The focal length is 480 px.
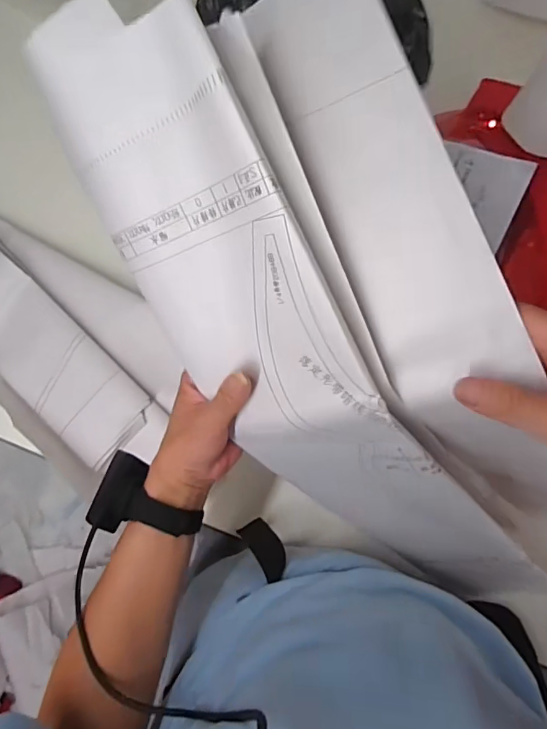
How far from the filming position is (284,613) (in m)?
0.395

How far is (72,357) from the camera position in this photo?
0.584m

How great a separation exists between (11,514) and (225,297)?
147.0 centimetres

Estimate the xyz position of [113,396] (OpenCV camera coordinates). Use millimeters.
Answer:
(-203, 40, 577)

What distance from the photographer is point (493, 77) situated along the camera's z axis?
2.091 ft

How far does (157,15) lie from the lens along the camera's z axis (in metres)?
0.266

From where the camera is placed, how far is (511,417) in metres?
0.295

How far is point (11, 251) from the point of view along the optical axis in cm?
60.4

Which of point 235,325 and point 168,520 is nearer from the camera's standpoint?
point 235,325

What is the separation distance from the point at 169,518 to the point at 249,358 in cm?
15.6

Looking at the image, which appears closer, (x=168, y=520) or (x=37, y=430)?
(x=168, y=520)

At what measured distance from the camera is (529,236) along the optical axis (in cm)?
57.5

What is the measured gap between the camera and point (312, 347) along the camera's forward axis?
1.046 ft

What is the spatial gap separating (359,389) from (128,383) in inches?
13.97

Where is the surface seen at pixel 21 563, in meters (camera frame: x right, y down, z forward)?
(-0.794, 0.621, 1.416)

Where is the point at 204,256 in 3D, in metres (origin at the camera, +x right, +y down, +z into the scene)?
(-0.049, -0.074, 0.323)

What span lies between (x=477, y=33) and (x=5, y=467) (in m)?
1.651

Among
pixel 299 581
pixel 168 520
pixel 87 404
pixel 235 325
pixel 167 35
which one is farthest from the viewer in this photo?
pixel 87 404

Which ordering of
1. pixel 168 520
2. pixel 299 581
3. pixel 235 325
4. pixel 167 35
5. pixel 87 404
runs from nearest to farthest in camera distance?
1. pixel 167 35
2. pixel 235 325
3. pixel 168 520
4. pixel 299 581
5. pixel 87 404

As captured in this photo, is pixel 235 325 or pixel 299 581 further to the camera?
pixel 299 581

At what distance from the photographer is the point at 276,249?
29.6 cm

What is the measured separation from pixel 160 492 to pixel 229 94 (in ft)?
0.973

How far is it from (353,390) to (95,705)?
30.8 cm
